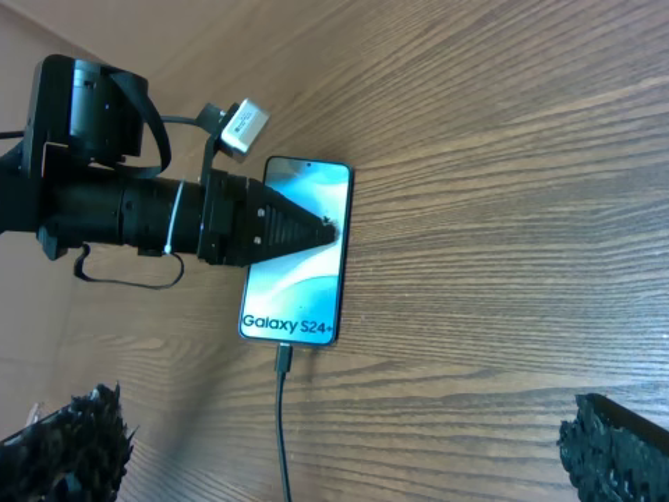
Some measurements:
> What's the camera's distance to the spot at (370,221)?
About 37.0 cm
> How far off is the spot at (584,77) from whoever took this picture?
About 26.9 cm
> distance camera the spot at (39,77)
About 30.0 cm
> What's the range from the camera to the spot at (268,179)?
About 39.0 cm
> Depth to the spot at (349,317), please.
About 35.7 cm
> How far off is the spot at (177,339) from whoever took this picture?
About 55.5 cm
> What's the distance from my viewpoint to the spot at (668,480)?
About 6.6 cm
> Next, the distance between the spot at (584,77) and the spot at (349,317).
About 23.1 cm
